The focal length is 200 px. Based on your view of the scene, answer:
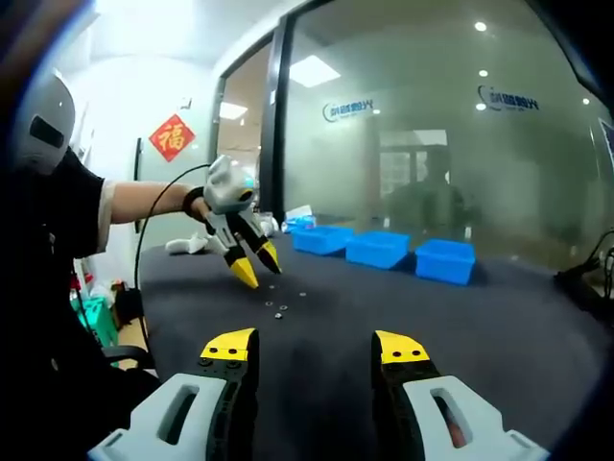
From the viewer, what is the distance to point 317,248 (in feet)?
1.713

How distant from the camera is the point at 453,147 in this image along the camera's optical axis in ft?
1.598

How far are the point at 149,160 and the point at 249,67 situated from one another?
1.134 m

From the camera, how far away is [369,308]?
0.250m

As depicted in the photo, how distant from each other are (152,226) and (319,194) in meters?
1.440

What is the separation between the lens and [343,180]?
0.777 m

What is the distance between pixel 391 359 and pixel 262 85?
1588 millimetres

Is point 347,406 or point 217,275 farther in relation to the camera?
point 217,275

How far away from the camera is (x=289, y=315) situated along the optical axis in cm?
23.6

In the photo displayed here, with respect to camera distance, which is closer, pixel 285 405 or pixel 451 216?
pixel 285 405

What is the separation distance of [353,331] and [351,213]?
0.613 meters

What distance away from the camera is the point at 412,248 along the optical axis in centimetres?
63.3

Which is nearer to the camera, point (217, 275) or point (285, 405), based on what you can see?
point (285, 405)

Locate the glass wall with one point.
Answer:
(433, 126)

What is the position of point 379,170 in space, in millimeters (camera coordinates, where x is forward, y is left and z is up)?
(673, -224, 236)

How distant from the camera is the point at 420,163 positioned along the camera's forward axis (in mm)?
572

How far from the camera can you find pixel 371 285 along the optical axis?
32.5cm

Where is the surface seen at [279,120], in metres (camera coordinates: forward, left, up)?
(0.942, 0.196, 0.618)
